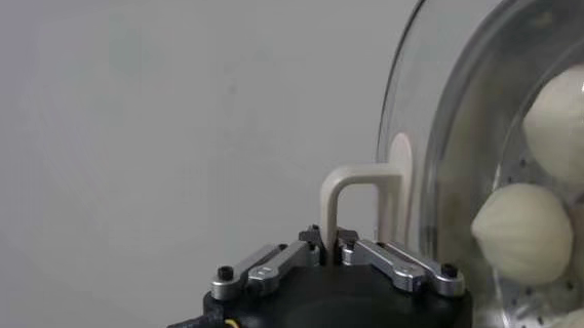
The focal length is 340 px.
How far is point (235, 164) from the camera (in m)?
0.502
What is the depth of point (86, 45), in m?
0.494
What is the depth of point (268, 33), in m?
0.496
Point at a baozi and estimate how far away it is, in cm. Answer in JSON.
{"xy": [521, 230], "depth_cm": 24.3}
